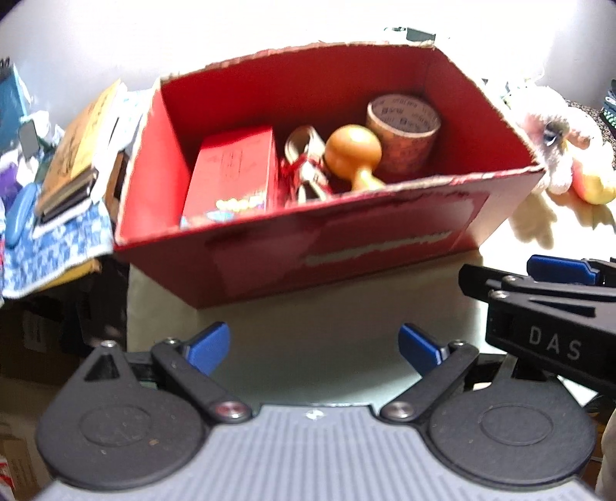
1. Report the depth value at pixel (205, 89). Answer in cm.
Close to 23.6 centimeters.
2. Estimate the distance from the camera to pixel (552, 147). Answer in cm.
Maybe 21.5 centimeters.
3. Please estimate how far pixel (343, 77) lies from pixel (271, 302). Answer in cm.
roughly 24.2 centimeters
4. Quick one: depth of pixel (271, 302) in cm?
About 25.5 centimeters.
5. what is the distance from camera to pixel (343, 77) minus the distance to pixel (493, 306)
Answer in cm.
Something like 17.4 centimeters.
6. Who's closer to the camera, pixel (305, 89) or pixel (206, 241)?
Should be pixel (206, 241).
7. Please estimate how far pixel (205, 89) lies from pixel (552, 147). Answer in cm.
Looks like 37.0 centimeters.
8. How far are pixel (493, 306) and pixel (206, 241) from each other in cm?
About 14.2 centimeters apart.
